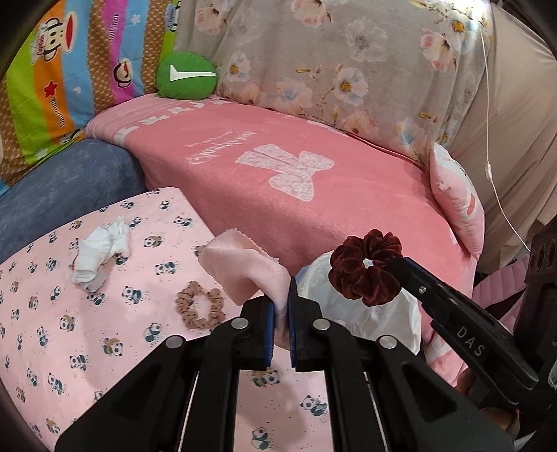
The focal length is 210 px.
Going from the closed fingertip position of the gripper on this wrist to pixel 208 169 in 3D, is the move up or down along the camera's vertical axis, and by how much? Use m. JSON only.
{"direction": "up", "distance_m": 0.170}

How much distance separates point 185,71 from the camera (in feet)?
2.64

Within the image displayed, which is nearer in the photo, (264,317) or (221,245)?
(264,317)

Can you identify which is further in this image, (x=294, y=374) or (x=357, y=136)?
(x=357, y=136)

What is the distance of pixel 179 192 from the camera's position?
0.45 m

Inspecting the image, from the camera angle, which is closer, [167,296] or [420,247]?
[167,296]

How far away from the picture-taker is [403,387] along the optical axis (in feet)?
0.14

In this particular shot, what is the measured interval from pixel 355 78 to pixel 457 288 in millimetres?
851

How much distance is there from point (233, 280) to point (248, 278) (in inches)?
0.47

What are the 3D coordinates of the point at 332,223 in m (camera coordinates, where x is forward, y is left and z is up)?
(0.422, -0.098, 0.009)

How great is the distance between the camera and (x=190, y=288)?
0.28 meters

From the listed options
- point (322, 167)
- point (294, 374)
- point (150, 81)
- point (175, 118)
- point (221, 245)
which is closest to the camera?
point (221, 245)

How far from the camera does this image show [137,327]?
223mm

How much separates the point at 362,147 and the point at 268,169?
0.51 m

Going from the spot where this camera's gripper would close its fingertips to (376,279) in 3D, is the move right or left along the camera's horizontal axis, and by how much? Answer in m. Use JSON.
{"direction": "right", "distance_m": 0.062}

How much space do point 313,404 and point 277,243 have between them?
0.34 m

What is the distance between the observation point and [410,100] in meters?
0.67

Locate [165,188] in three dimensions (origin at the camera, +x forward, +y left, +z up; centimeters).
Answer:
(44.7, 27.9, 9.3)

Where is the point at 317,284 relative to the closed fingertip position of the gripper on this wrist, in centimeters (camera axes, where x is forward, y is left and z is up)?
(23.0, -6.0, -6.4)

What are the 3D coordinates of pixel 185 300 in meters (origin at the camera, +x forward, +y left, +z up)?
(0.264, 0.136, -0.102)

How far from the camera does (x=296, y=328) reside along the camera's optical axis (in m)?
0.08

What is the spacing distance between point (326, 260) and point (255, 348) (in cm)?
31.4

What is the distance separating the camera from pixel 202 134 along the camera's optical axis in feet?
1.92

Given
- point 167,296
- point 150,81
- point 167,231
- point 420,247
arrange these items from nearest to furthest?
point 167,296 → point 167,231 → point 420,247 → point 150,81

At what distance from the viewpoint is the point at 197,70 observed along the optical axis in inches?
32.97

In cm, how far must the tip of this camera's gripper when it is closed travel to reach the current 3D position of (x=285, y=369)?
18.7

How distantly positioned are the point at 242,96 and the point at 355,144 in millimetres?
645
